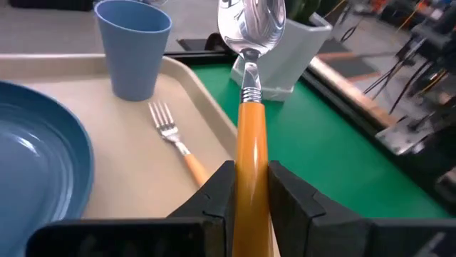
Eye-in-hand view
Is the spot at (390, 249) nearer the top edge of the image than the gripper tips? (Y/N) N.
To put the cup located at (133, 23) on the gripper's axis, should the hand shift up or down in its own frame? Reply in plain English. It's up in the gripper's frame.
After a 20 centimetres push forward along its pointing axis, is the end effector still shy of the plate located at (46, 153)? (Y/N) N
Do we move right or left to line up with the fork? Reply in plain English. For the fork, it's left.
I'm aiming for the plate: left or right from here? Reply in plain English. I'd say left.
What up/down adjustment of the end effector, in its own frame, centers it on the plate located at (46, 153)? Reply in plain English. Move 4.3 centimetres down.
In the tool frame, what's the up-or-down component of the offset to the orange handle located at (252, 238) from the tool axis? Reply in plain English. Shift 1.1 centimetres down to line up.
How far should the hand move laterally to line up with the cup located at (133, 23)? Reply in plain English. It comes to 13.9 centimetres left.
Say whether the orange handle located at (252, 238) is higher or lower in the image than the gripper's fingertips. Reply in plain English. In the image, the orange handle located at (252, 238) appears lower than the gripper's fingertips.
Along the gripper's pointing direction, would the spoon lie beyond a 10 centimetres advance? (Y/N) N
